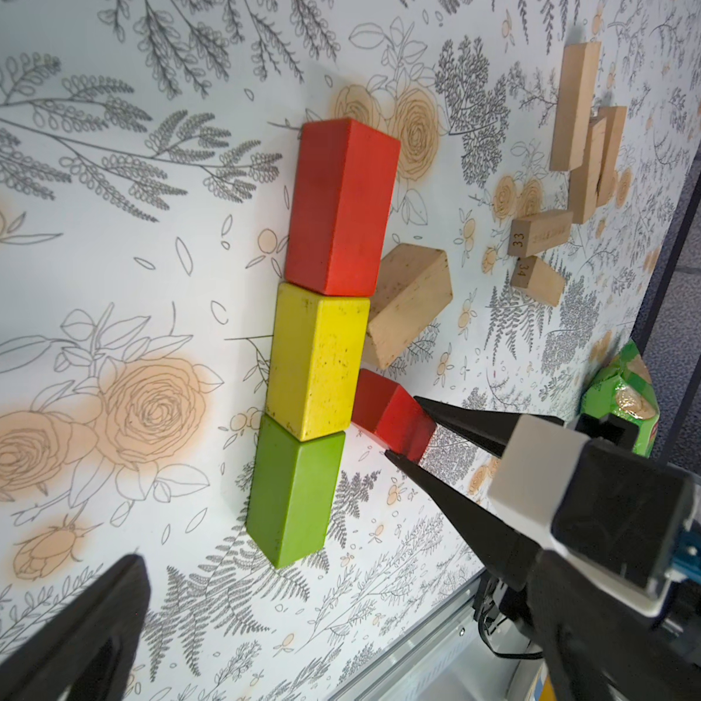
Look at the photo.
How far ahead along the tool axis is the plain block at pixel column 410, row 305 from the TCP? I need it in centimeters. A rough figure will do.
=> 12
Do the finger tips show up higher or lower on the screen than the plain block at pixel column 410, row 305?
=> lower
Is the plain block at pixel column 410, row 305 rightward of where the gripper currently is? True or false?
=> true
